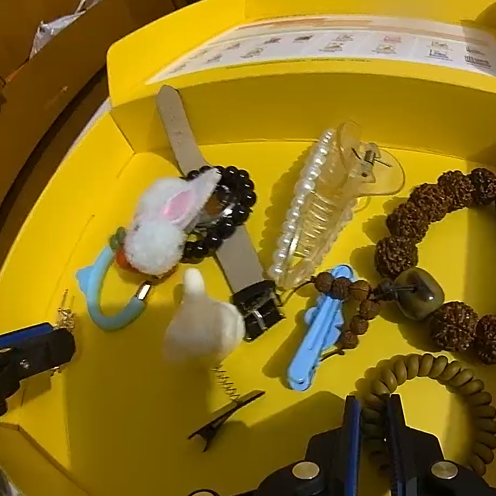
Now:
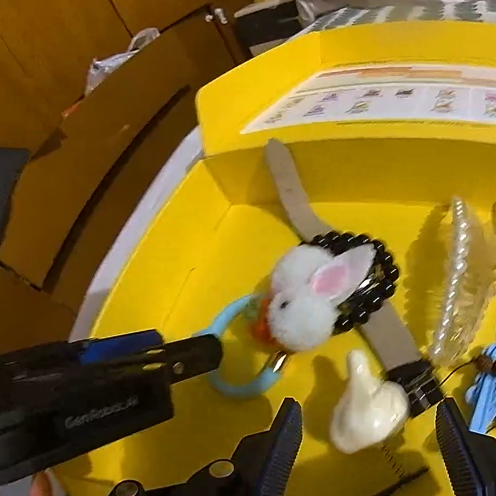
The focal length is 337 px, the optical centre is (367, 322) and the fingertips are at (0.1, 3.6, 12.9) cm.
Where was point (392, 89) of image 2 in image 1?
[294, 36]
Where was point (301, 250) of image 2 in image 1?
[163, 182]
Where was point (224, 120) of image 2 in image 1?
[132, 72]
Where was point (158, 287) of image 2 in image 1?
[60, 235]
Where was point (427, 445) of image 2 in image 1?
[267, 370]
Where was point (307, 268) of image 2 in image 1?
[164, 197]
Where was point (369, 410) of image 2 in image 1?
[192, 324]
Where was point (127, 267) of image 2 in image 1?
[30, 218]
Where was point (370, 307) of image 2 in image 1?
[223, 233]
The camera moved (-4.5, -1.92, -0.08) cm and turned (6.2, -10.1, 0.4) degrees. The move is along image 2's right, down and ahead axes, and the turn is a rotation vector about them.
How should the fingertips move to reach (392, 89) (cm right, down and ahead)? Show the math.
In image 1: (294, 36)
Lens distortion: too large to triangulate
Estimated depth ~ 23.0 cm
Right of the camera ~ 2.1 cm
Down from the camera ~ -19.4 cm
From the fingertips = (right, down, depth) - fingertips = (2.1, -19.4, 23.0) - (0.1, 3.6, 12.9) = (2.0, -23.0, 10.1) cm
Between the fingers? no
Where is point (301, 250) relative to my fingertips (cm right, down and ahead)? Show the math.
In image 1: (163, 182)
Lens distortion: too large to triangulate
Estimated depth ~ 15.8 cm
Right of the camera ~ -3.2 cm
Down from the camera ~ -3.5 cm
From the fingertips = (right, down, depth) - fingertips = (-3.2, -3.5, 15.8) - (0.1, 3.6, 12.9) = (-3.3, -7.1, 2.9) cm
Between the fingers? no
